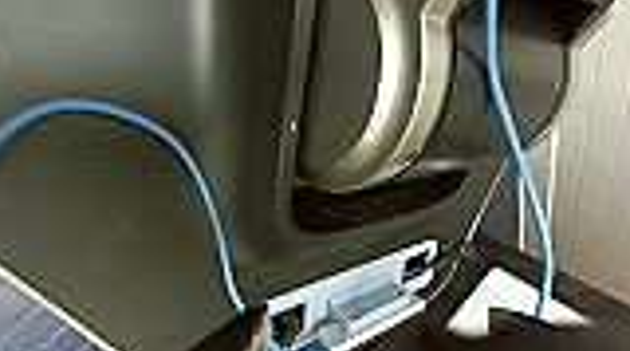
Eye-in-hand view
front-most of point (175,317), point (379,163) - Point (379,163)
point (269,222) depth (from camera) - 21.1 centimetres
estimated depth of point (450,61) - 14.6 centimetres
